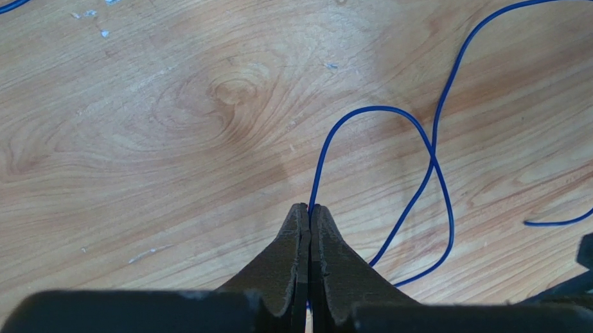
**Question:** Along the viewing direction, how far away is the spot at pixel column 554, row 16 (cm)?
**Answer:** Its depth is about 16.8 centimeters.

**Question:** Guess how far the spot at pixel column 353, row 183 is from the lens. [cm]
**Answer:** Roughly 18.2 centimeters.

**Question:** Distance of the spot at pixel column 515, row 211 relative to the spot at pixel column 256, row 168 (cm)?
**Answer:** Close to 12.9 centimeters.

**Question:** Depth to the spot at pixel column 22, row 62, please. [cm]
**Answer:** Looks like 14.6 centimeters.

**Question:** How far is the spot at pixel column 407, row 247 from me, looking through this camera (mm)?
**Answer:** About 198 millimeters.

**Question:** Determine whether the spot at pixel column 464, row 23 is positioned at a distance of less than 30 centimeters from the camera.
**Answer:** Yes

